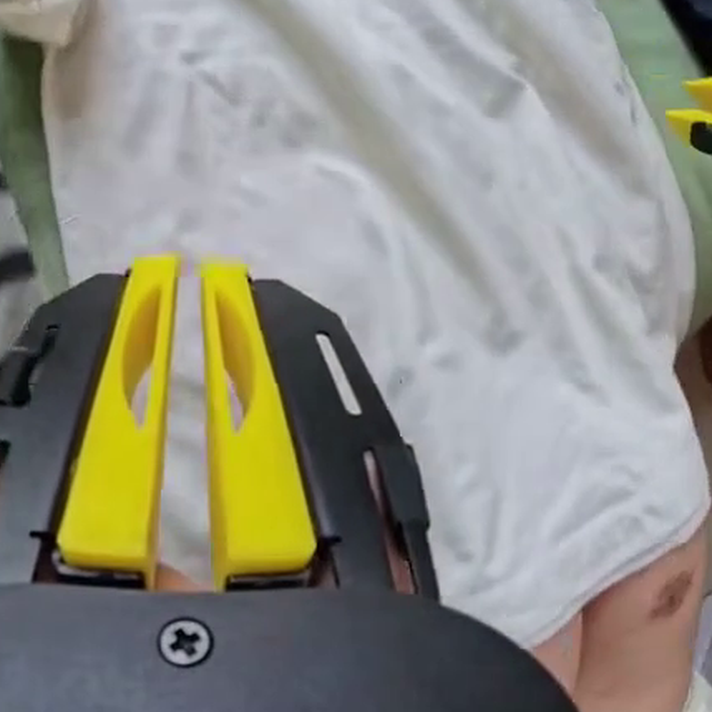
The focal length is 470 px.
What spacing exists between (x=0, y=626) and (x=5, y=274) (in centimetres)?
16.2

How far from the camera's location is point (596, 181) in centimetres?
34.2

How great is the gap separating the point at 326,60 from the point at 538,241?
18.8 cm

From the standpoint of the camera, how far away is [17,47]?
19.3 cm

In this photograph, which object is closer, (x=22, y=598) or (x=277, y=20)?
(x=22, y=598)

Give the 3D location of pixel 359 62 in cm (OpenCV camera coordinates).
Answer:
(1.4, -19.6, 28.1)

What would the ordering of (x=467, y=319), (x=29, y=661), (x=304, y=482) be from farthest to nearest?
1. (x=467, y=319)
2. (x=304, y=482)
3. (x=29, y=661)

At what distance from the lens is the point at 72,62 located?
0.209 m

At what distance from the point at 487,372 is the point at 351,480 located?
0.226 metres

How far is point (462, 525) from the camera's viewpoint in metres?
0.296

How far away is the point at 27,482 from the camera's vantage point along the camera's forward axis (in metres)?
0.060

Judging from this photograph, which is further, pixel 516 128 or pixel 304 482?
pixel 516 128

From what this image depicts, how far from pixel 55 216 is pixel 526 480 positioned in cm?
33.6

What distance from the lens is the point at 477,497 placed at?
0.297 metres

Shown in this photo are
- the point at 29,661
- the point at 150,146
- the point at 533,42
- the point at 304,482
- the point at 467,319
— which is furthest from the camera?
the point at 533,42

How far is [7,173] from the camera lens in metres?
0.197

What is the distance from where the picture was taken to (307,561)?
0.070 m

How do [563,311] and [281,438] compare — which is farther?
[563,311]

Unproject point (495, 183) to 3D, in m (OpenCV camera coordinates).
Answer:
(0.101, -0.113, 0.309)

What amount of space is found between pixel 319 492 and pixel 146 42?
0.292 meters

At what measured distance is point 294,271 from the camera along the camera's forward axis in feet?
0.840

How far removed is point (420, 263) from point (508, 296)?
0.065m

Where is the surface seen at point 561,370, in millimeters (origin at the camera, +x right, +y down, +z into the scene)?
(142, 13, 316)
